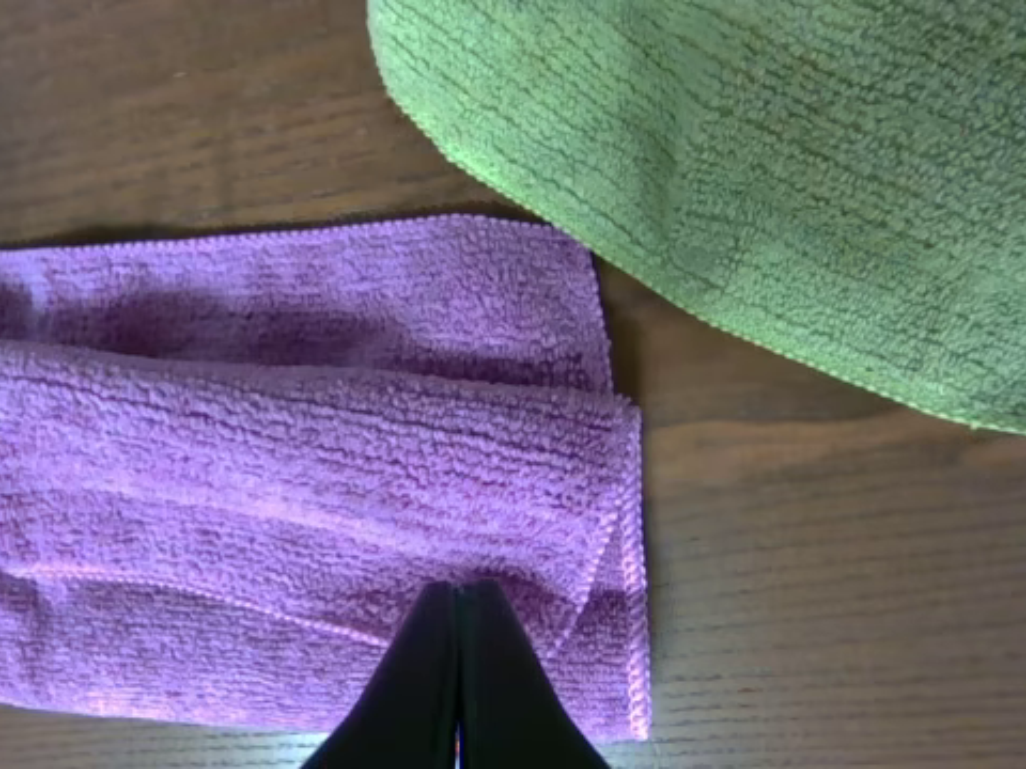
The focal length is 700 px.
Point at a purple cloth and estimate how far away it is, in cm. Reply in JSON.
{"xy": [152, 451], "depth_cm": 15.7}
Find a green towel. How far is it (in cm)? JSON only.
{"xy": [851, 167], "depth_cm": 14.0}
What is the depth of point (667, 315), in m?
0.165
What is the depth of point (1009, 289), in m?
0.143
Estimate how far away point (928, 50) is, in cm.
12.5
